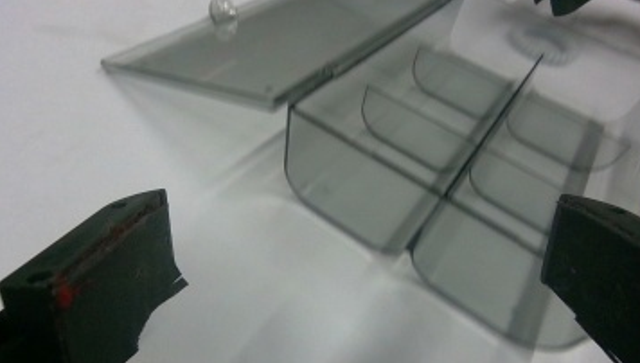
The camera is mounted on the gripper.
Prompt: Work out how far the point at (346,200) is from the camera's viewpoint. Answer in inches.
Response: Roughly 6.0 in.

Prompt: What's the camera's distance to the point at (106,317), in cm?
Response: Roughly 6.5 cm.

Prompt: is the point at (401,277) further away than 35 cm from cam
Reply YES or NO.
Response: NO.

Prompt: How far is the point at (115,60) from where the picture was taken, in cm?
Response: Roughly 22.0 cm.

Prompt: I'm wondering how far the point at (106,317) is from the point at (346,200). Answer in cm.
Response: Roughly 10.0 cm.

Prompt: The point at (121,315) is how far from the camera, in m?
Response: Roughly 0.069 m.

